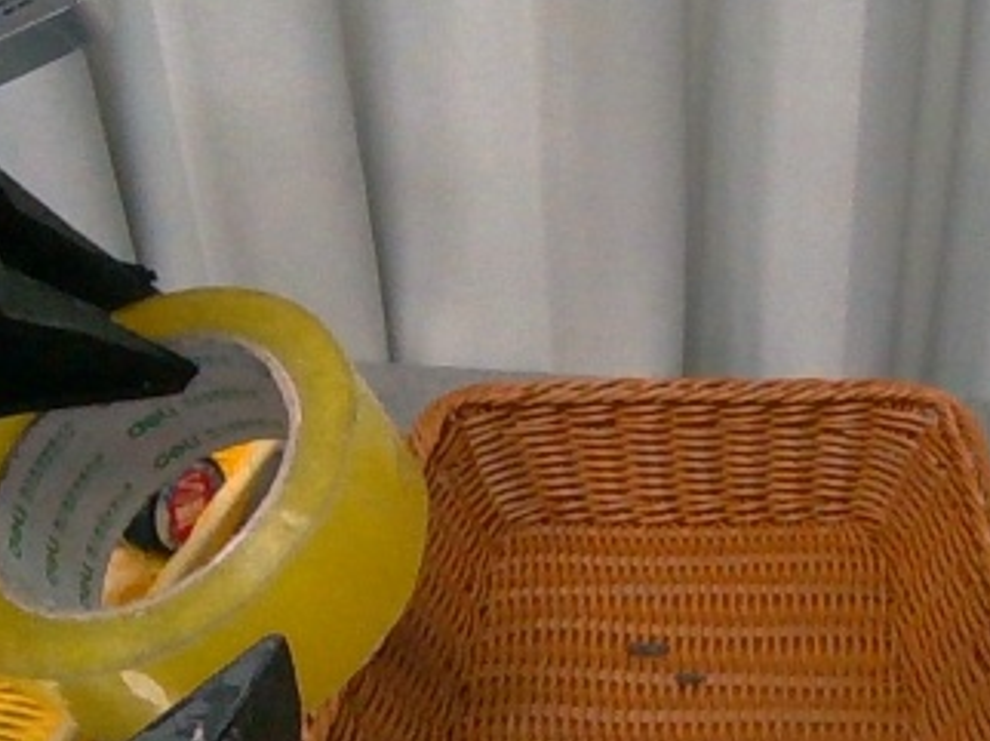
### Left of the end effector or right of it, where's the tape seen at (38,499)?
It's left for the tape seen at (38,499).

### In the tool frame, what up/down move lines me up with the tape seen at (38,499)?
It's 4 inches down in the gripper's frame.

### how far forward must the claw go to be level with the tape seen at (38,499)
7 inches along the approach axis.

